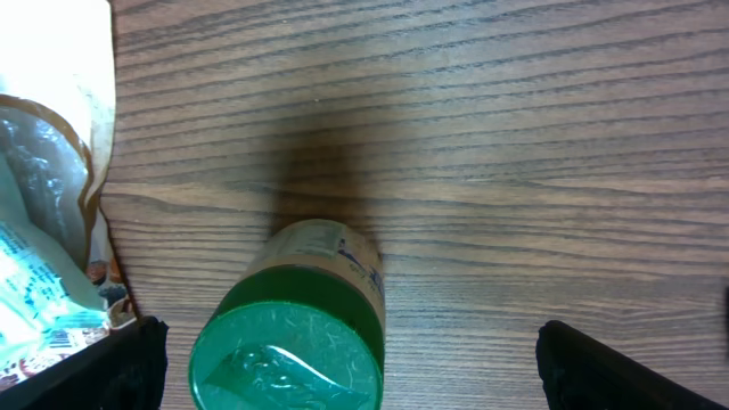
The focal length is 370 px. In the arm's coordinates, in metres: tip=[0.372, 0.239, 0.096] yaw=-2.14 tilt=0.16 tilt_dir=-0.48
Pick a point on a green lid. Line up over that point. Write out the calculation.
Green lid: pixel (281, 359)
Spot straight below the gripper: (364, 218)
Gap right in the image ≈ -0.025 m
Gap up in the image ≈ -0.020 m
Image right, in the arm's axes = (cos(yaw), sin(yaw)) = (cos(-2.14), sin(-2.14)) = (-0.539, -0.842)
Image up, in the arm's axes = (-sin(yaw), cos(yaw)) = (0.842, -0.539)
Move = gap right × image right + gap up × image up = -0.025 × (-0.539, -0.842) + (-0.020) × (0.842, -0.539) = (-0.003, 0.032) m
New position = tip + move = (0.372, 0.239) + (-0.003, 0.032) = (0.369, 0.271) m
Distance to move = √((-0.003)² + 0.032²) = 0.032 m
Lined up already (within 0.02 m)? 0.032 ≥ 0.02, so no
